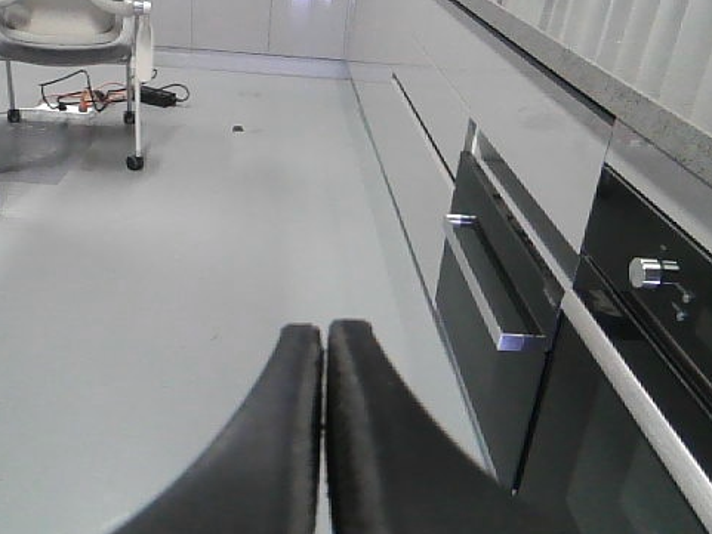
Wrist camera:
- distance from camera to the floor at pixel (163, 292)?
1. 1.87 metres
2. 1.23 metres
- 1.
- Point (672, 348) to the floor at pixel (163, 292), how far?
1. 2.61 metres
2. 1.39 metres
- 2.
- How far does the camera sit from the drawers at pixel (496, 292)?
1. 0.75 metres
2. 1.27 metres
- 2.
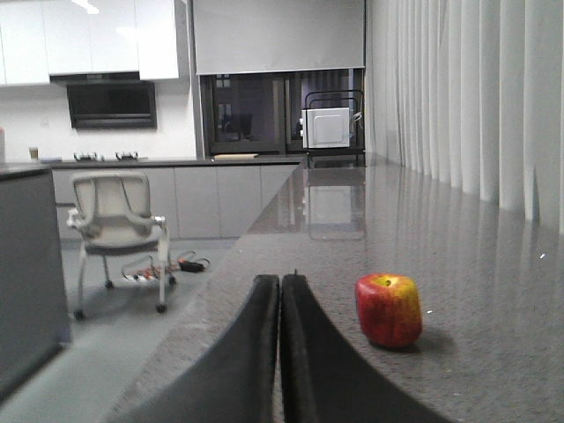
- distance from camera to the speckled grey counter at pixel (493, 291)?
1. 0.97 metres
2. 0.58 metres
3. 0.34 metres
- 2.
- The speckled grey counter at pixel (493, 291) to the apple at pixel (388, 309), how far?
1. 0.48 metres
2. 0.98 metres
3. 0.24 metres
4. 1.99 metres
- 3.
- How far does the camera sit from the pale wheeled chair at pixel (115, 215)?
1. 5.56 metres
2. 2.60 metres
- 2.
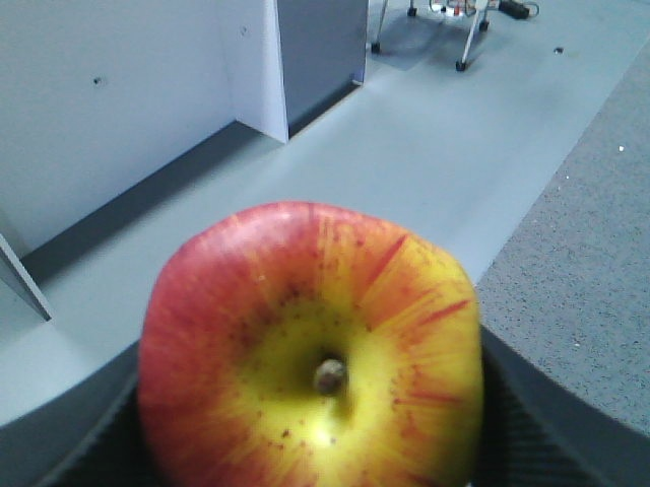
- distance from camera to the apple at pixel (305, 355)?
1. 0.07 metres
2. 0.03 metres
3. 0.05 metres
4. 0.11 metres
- 1.
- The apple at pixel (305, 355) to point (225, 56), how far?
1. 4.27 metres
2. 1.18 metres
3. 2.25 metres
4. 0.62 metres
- 3.
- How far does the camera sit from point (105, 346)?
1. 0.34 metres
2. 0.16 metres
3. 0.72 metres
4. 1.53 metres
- 4.
